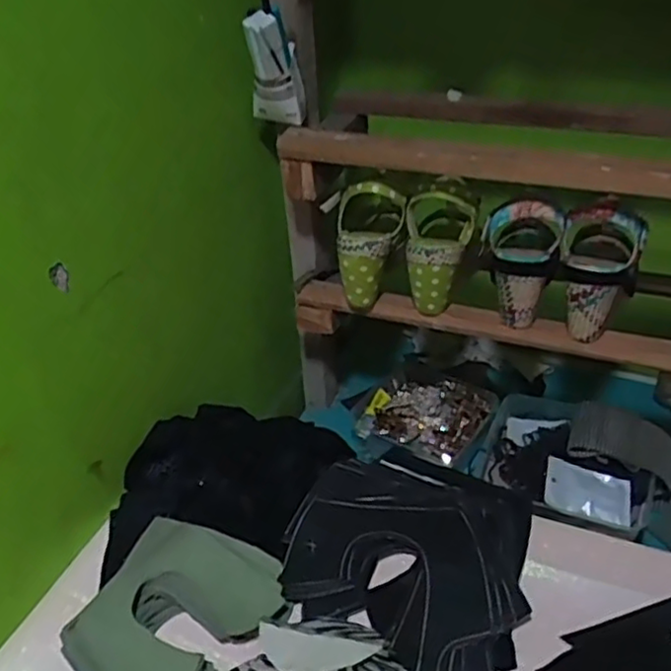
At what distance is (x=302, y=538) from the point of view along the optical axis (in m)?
0.66

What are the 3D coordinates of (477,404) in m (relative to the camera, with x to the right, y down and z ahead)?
(0.194, 0.094, 0.953)

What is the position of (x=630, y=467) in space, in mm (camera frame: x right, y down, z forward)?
(352, 157, 828)

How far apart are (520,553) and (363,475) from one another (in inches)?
6.63

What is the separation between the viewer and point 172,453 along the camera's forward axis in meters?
0.74

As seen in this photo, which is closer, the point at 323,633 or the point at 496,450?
the point at 323,633

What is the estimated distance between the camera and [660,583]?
62.4 cm

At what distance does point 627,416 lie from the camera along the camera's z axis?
861 millimetres

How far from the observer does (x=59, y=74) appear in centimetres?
55.9

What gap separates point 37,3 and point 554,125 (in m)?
0.56

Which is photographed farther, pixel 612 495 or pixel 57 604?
pixel 612 495

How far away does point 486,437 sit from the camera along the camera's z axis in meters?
0.91

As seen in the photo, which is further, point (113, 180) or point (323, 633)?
point (113, 180)

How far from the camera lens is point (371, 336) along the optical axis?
46.23 inches

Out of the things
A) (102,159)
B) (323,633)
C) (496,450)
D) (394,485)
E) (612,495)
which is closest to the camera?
(323,633)

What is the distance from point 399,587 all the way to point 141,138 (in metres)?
0.49

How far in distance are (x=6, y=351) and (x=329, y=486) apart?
1.064 feet

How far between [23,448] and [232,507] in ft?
0.67

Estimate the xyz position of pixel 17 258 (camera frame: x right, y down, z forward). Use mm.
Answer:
(-251, -61, 547)

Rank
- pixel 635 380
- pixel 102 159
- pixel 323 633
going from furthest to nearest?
pixel 635 380, pixel 102 159, pixel 323 633

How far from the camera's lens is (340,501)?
26.98 inches

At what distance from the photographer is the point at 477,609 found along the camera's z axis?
0.59m

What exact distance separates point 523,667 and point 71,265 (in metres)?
0.51
